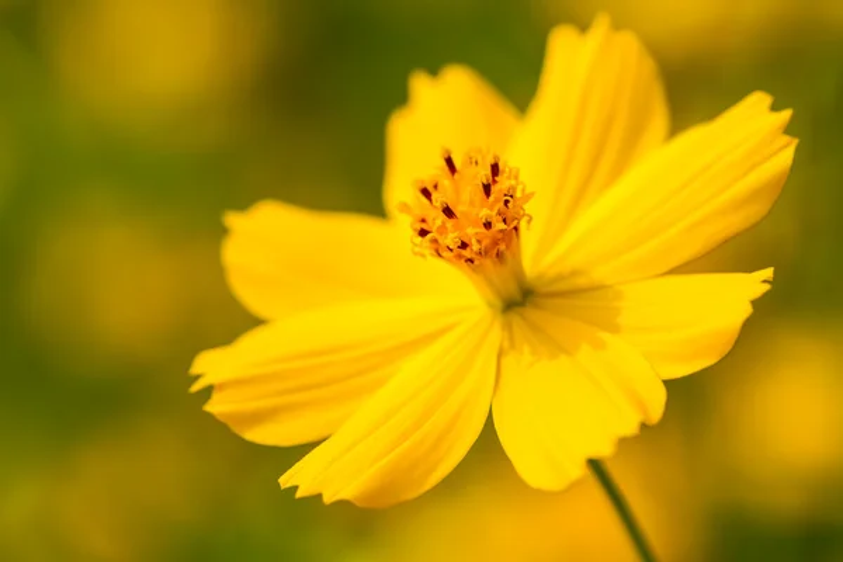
Compute the real length of the yellow cosmos flower at [500, 278]. (in cm) A rough figure will do. Format: JSON
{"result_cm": 5}

